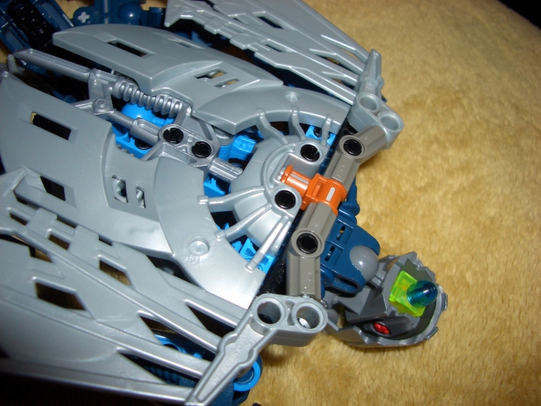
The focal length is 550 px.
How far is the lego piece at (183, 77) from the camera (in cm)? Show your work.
Edge pixels: (82, 26), (336, 133)
Physical span: about 7.6 cm
Apparent span = sqrt((336 - 82)^2 + (133 - 26)^2) = 276 px
Distance from the camera = focal length * physical span / apparent span = 550 * 7.6 / 276 = 15.1 cm
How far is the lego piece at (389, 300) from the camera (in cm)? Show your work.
Edge pixels: (322, 301), (447, 301)
Physical span: about 3.5 cm
Apparent span = 447 - 322 = 125 px
Distance from the camera = focal length * physical span / apparent span = 550 * 3.5 / 125 = 15.4 cm
